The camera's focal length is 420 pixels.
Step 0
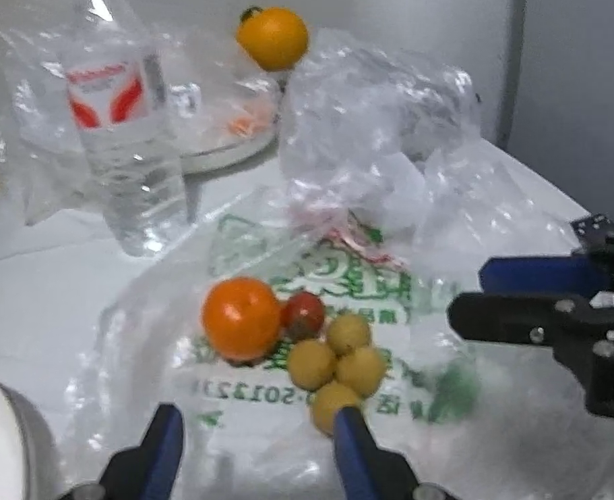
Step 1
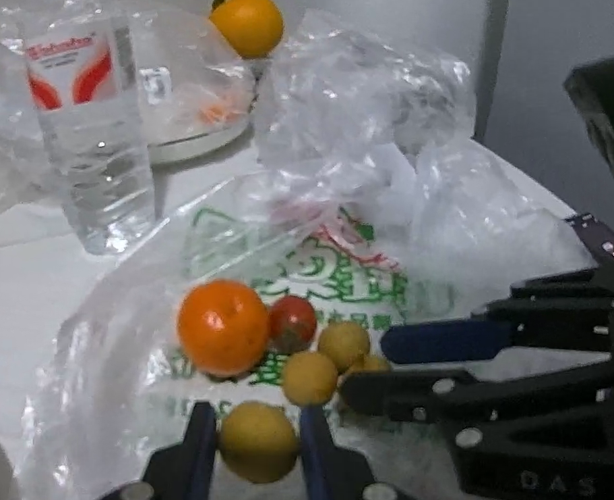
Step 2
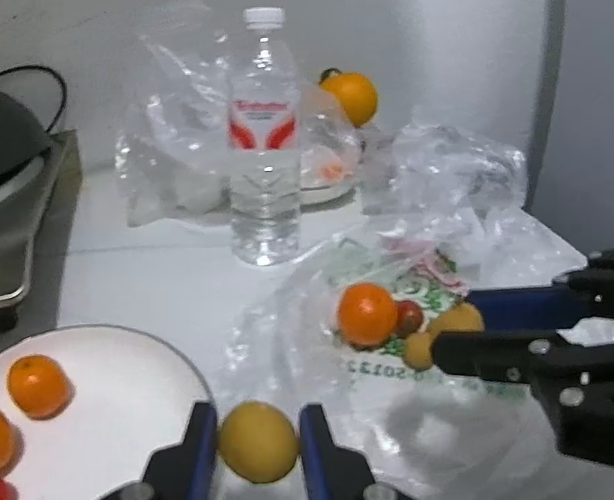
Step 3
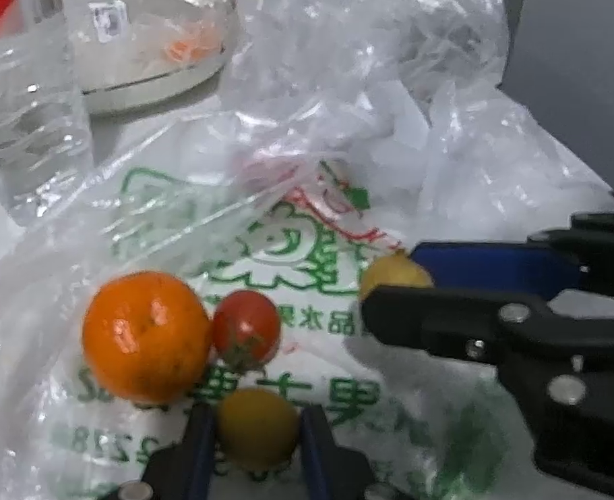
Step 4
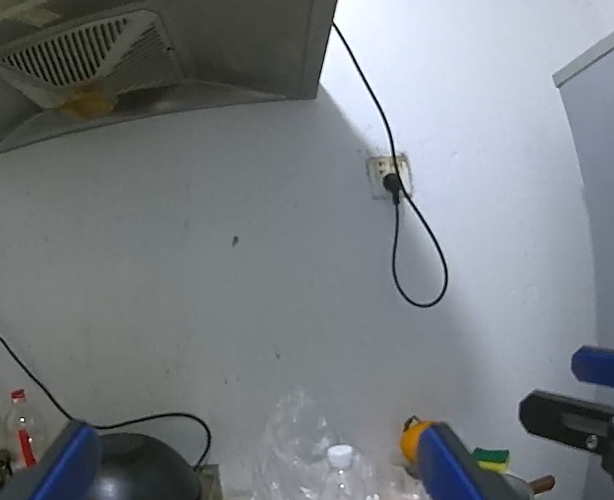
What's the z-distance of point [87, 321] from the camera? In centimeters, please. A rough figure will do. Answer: 78
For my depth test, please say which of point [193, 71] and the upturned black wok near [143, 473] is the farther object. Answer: point [193, 71]
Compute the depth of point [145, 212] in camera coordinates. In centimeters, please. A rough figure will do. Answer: 81
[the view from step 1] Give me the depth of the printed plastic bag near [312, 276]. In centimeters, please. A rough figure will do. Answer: 26
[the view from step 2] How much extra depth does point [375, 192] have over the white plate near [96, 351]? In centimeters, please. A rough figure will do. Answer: 23
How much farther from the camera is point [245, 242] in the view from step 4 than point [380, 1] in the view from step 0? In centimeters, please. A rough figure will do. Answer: 20
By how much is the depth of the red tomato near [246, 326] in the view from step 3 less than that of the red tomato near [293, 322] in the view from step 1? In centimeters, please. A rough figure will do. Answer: 6
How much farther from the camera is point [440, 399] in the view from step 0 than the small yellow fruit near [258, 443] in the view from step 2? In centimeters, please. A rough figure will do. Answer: 10
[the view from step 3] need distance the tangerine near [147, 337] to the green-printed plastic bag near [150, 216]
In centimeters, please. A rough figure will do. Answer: 7
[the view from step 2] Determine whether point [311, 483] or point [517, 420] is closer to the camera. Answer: point [311, 483]
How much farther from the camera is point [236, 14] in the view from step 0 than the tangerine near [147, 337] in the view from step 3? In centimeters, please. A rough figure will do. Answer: 43
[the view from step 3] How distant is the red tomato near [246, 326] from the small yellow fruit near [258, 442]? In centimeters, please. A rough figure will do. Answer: 4
